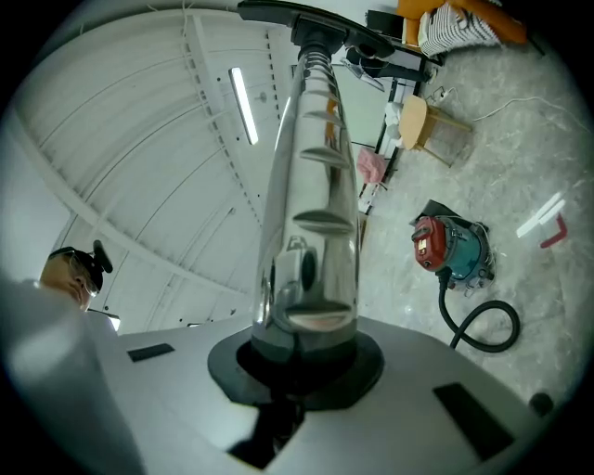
<question>Of pixel x=416, y=266 and pixel x=243, y=260, which one is farther from the camera? Reply in plain English.</question>
<answer>Of pixel x=243, y=260 and pixel x=416, y=266, the one with the larger depth is pixel x=243, y=260.</answer>
<question>Pixel x=234, y=209 and pixel x=185, y=294: which of them is farther from the lens? Reply in plain English.</question>
<answer>Between pixel x=185, y=294 and pixel x=234, y=209, the one that lies farther from the camera is pixel x=234, y=209.</answer>
<question>Say whether pixel x=175, y=292 is located less than 3.3 meters from the camera that shot this. (yes/no)</question>
<answer>yes</answer>
